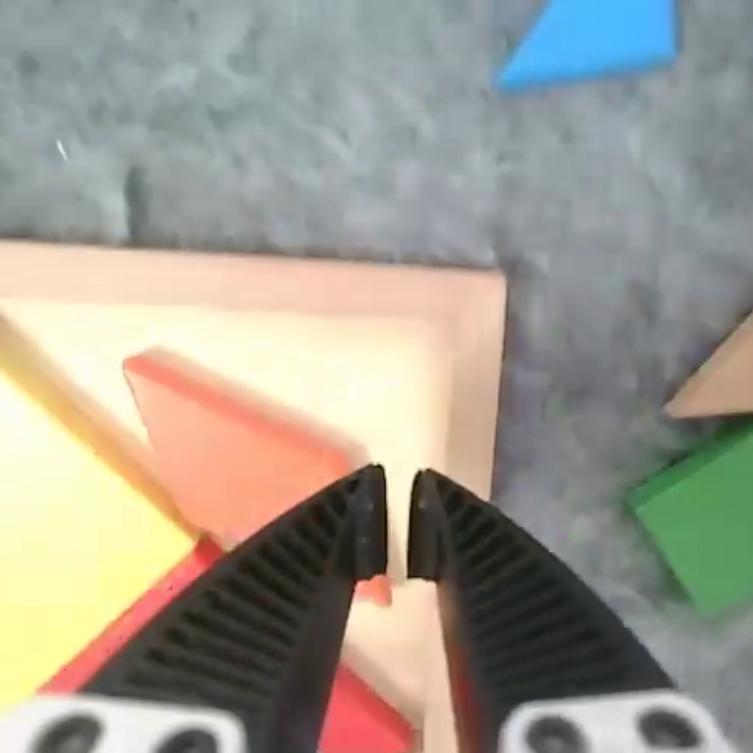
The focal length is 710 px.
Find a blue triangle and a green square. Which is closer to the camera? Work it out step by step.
Blue triangle: at (582, 38), depth ~ 13.8 cm
Green square: at (734, 518), depth ~ 16.4 cm
Comparison: 13.8 < 16.4
Closer to the camera: blue triangle
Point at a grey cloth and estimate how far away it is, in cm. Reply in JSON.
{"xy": [645, 204], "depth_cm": 15.6}
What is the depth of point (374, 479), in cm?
12.3
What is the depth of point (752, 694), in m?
0.189
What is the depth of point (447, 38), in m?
0.146
